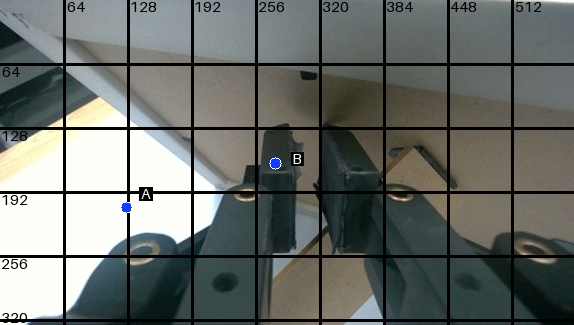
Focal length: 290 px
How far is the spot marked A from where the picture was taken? 26 cm
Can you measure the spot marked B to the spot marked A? 22 cm
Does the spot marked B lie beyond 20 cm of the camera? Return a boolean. False
